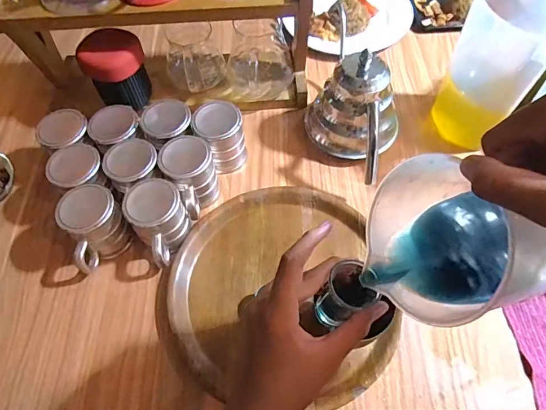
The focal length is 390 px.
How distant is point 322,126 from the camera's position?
595 mm

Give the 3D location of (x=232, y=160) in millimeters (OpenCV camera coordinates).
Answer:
(-65, -71, 615)

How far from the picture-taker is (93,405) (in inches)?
17.58

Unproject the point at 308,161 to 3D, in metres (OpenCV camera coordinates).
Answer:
(0.056, -0.069, 0.618)

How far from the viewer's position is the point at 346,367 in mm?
459

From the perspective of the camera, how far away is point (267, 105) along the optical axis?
0.677 metres

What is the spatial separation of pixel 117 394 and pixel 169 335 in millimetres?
87

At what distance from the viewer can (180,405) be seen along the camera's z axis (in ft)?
1.449

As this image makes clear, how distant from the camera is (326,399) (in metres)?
0.433

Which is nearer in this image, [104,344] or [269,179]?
[104,344]

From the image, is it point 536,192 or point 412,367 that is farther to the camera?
point 412,367

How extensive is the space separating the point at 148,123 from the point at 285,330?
0.381m

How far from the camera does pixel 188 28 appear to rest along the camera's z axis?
635 millimetres

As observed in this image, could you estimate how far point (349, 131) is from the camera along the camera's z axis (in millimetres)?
589

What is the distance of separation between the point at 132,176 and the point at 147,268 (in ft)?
0.418

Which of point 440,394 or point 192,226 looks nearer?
point 440,394

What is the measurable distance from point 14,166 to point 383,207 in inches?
22.59

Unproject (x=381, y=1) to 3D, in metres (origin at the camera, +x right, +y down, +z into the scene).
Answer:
(0.215, -0.406, 0.787)

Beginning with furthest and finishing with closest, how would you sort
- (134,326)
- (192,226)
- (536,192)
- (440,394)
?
(192,226)
(134,326)
(440,394)
(536,192)

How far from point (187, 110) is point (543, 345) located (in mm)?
545

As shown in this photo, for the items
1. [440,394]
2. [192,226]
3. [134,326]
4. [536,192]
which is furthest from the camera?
[192,226]

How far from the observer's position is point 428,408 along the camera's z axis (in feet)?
1.450

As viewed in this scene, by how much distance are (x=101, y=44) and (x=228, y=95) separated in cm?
20.6
